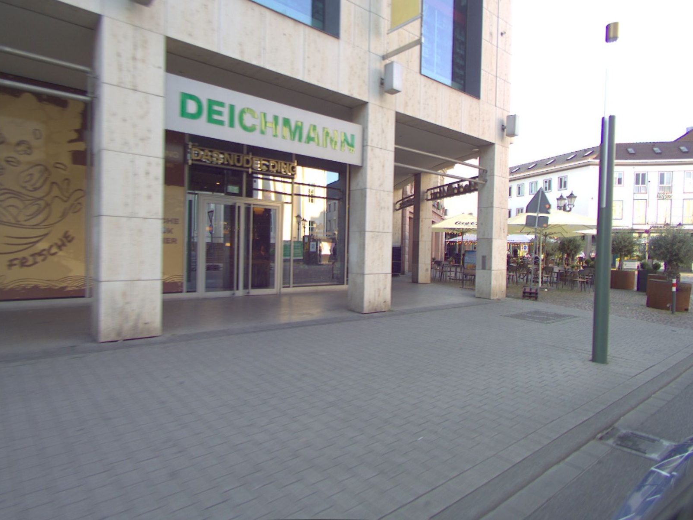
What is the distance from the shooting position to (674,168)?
158ft

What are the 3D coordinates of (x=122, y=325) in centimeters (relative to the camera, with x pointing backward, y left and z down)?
(-579, 311, 87)

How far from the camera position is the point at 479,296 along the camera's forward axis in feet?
40.5

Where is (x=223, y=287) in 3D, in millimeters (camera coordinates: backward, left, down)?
(-12791, 3728, 808)

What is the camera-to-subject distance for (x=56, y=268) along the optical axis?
799 centimetres

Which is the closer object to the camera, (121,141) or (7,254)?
(121,141)

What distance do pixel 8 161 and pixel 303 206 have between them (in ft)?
151

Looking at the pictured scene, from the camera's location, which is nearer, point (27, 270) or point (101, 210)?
point (101, 210)

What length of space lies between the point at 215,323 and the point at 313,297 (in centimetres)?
372

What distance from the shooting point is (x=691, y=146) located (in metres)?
49.6

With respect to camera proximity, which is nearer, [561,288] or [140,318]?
[140,318]

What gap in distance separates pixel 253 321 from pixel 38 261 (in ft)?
14.3

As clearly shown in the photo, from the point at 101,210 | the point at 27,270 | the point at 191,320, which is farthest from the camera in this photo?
the point at 27,270

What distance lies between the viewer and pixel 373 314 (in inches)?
346

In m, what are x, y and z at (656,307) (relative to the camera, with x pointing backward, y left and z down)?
(-12.04, -8.25, 1.22)

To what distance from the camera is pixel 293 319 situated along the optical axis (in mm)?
7838

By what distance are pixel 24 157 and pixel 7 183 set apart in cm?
56

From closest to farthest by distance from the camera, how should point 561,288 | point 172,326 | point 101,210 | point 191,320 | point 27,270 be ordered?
point 101,210
point 172,326
point 191,320
point 27,270
point 561,288

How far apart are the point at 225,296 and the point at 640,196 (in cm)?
5243

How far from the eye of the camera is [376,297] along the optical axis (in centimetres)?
919

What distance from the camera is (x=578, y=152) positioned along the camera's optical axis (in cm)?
5479

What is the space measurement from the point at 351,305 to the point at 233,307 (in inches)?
98.1

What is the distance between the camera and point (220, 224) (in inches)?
1229
